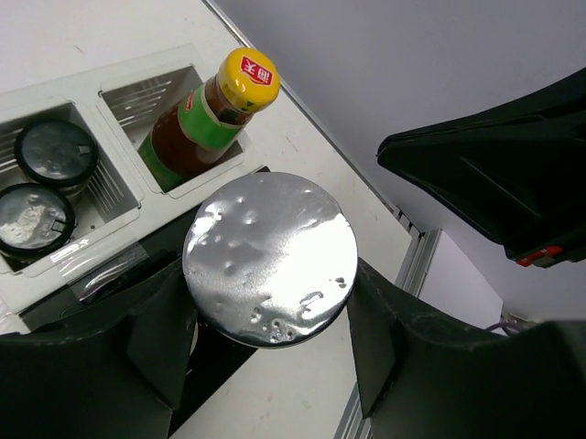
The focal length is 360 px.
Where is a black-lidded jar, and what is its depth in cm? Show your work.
Position in the image: (56, 153)
Opposite edges: (39, 182), (73, 124)
Size in the image = √((73 − 39)² + (182 − 124)²) = 67 px
True size ≈ 4.0 cm
Distance = focal length × true size ÷ size in the image = 360 × 4.0 ÷ 67 = 21.5 cm
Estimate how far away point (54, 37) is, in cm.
33.9
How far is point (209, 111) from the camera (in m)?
0.207
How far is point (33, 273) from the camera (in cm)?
18.8
